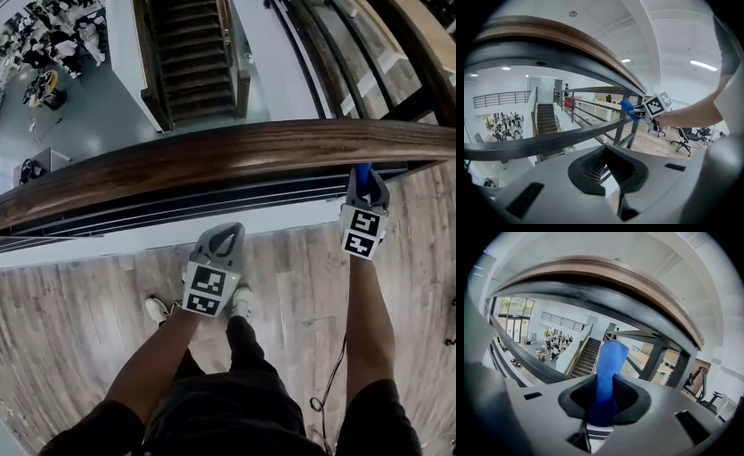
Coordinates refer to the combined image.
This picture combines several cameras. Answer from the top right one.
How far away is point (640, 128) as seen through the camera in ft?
7.540

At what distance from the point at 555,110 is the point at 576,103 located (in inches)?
110.81

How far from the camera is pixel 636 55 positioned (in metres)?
2.571

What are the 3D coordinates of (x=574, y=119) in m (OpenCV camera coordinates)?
(-0.772, 0.190, 1.589)

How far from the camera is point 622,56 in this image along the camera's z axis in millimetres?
2934

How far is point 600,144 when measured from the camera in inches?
42.76

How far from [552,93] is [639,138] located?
7.812 m

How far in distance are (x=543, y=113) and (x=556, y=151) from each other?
8.951ft

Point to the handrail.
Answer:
[551, 33]

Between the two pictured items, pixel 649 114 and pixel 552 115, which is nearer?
pixel 649 114

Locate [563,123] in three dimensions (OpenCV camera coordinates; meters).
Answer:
(-1.570, 0.442, 2.199)

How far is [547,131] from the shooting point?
3071mm

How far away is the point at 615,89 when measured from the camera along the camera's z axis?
26.38 inches

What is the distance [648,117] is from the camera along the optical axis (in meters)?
0.243

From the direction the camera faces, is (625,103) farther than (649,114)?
Yes

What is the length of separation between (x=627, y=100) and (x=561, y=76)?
623.6 cm

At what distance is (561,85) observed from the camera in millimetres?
6053

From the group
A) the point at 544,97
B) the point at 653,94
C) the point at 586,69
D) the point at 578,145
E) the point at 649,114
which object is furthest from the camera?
the point at 544,97

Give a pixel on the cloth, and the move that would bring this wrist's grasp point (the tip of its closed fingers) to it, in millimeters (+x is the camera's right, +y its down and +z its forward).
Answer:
(627, 106), offset (117, -85, 249)
